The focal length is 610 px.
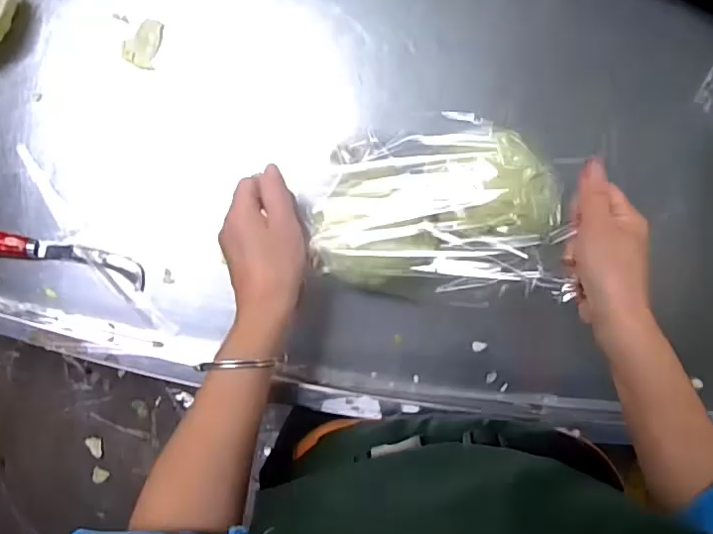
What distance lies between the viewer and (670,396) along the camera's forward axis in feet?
1.126

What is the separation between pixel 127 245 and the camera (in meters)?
0.535

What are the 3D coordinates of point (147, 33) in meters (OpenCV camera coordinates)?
(-0.199, -0.218, 0.524)

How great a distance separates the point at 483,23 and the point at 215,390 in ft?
1.322

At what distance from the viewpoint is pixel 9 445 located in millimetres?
1362

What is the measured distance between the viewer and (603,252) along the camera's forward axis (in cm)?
38.8

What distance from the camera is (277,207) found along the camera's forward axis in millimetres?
439

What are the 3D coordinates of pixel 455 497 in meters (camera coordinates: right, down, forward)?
(0.048, 0.114, 0.283)

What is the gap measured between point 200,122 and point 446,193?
248 millimetres

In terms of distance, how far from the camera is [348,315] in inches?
21.06

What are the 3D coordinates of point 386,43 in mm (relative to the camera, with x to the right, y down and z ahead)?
(28, -206, 539)

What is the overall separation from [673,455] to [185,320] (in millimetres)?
413

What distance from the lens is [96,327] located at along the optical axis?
21.06 inches

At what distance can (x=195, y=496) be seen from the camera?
35.7 centimetres

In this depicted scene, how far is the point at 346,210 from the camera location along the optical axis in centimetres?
45.6
